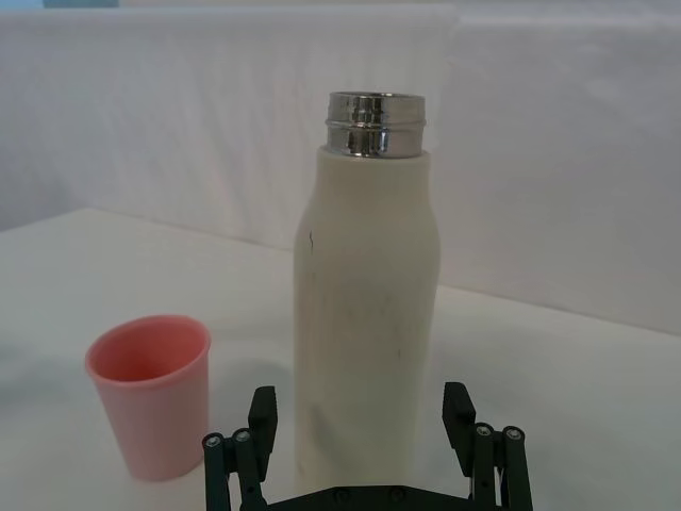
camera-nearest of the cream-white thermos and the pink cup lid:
The cream-white thermos.
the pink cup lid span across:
58 millimeters.
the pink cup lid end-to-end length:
99 millimeters.
